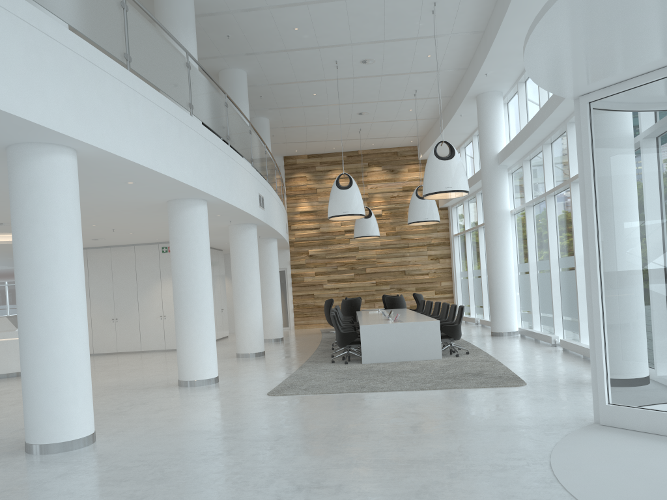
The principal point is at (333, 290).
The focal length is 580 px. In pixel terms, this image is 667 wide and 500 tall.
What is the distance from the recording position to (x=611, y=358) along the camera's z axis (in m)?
5.38

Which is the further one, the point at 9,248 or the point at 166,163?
the point at 9,248

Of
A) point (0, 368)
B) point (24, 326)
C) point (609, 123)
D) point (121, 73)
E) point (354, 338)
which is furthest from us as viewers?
point (0, 368)

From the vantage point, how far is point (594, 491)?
3.83 m

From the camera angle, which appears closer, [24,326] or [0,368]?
[24,326]

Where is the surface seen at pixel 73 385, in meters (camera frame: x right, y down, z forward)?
(-2.63, 0.96, 5.86)

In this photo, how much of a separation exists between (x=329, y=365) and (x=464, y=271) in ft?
37.7

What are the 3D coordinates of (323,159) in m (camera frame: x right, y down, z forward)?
(-0.39, -5.01, 22.21)

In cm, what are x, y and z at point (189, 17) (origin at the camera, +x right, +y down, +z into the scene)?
(-241, -455, 964)

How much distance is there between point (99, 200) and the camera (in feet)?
30.2

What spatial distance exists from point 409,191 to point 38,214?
1755cm

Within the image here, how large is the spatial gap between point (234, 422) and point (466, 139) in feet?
49.8

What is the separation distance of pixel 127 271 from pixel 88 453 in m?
11.5

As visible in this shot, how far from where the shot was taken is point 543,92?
39.8ft

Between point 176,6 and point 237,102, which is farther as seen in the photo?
point 237,102

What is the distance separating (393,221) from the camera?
2204cm

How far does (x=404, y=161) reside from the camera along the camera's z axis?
22.0 m

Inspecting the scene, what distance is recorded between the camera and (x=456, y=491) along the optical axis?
13.1 feet

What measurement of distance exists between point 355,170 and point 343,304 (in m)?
6.50

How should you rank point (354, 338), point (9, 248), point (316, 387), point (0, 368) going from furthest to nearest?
point (9, 248) > point (0, 368) > point (354, 338) > point (316, 387)

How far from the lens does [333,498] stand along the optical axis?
402 centimetres

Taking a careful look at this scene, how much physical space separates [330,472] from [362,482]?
36 cm

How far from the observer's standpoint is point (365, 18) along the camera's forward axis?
11.3 metres
